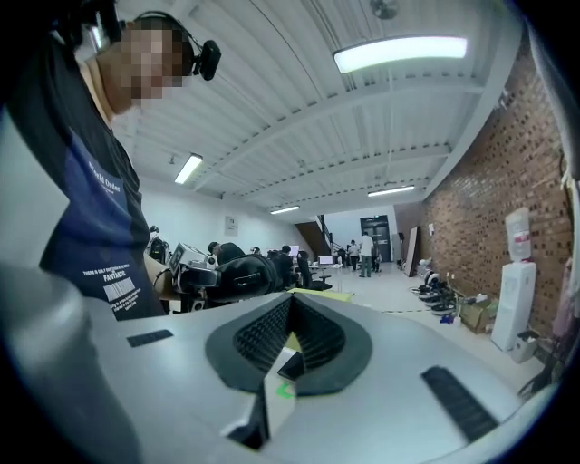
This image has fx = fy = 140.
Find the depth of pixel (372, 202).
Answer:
4.009m
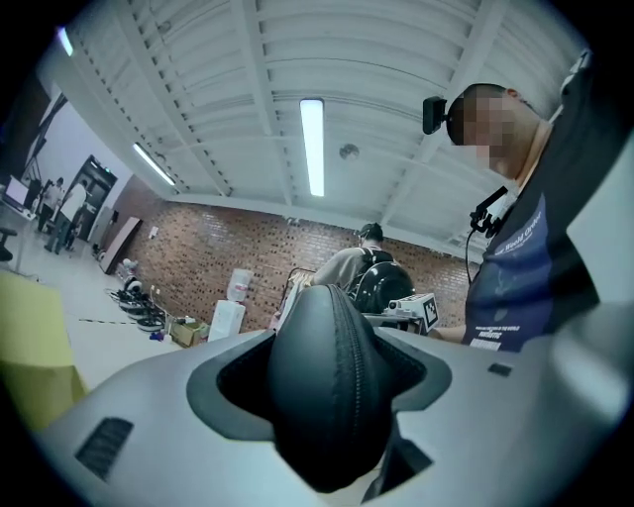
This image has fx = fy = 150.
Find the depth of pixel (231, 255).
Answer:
2.295m
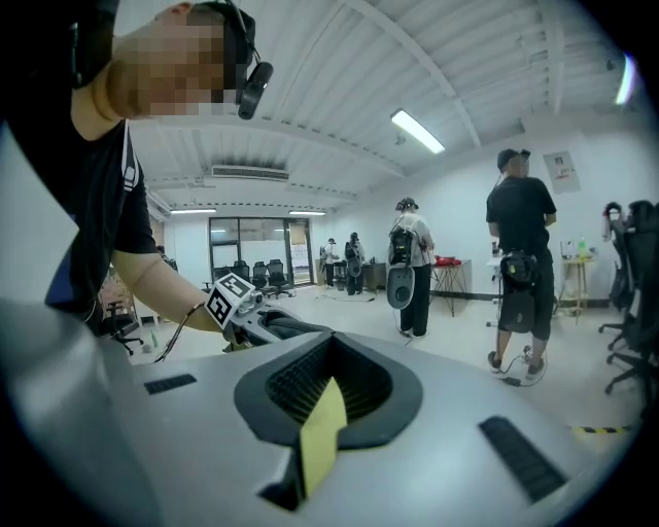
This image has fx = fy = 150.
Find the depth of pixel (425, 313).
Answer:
1.482m
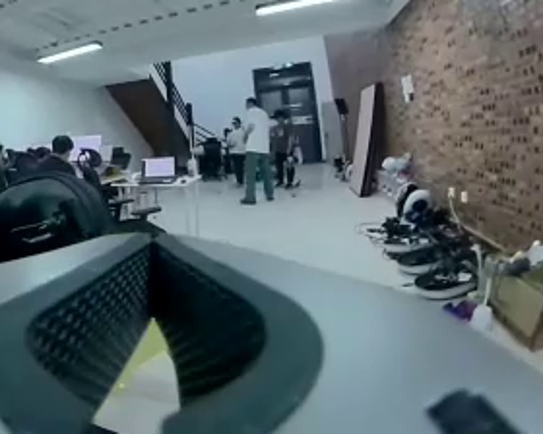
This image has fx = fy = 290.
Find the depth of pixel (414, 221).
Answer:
3.306m
